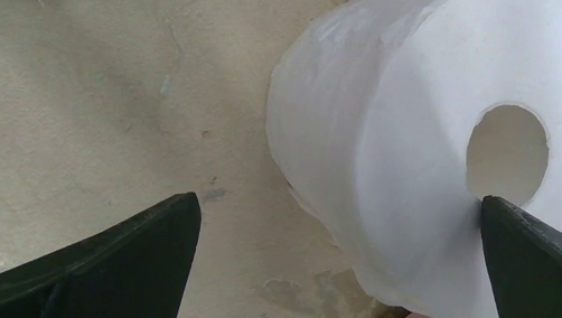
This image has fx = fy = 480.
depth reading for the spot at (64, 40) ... 19.8 cm.
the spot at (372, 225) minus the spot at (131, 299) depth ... 2.3 cm.
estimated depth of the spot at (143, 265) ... 11.8 cm.
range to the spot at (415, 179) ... 13.5 cm.
